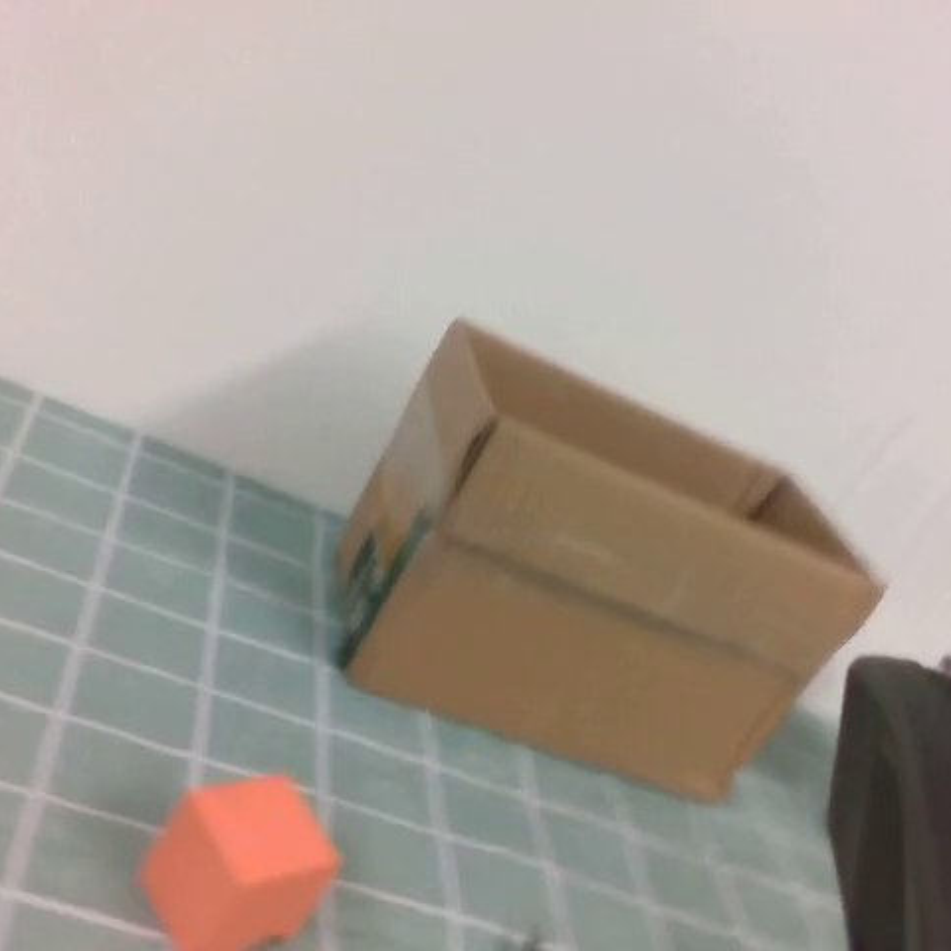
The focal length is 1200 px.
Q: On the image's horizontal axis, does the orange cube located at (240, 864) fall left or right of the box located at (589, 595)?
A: left
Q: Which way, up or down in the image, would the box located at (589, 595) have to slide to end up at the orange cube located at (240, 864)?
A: down
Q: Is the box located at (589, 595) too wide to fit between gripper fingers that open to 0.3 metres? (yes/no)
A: no
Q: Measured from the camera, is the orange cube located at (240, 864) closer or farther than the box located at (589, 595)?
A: closer
